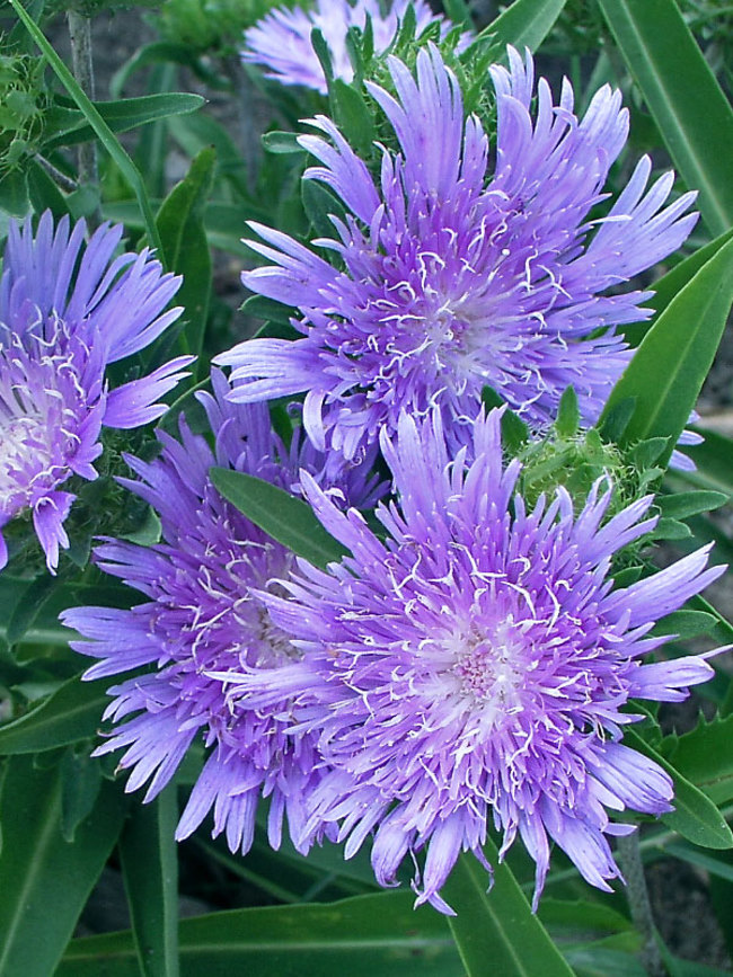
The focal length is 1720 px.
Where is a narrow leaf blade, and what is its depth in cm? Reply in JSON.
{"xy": [279, 515], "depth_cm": 25.5}
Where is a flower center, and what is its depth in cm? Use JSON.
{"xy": [492, 669], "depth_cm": 24.9}
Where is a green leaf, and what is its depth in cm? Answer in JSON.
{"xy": [190, 245], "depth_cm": 31.2}
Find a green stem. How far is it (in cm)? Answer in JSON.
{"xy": [89, 89], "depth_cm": 30.3}
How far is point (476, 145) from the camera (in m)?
0.258
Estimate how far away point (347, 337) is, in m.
0.261
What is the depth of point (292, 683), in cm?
24.9
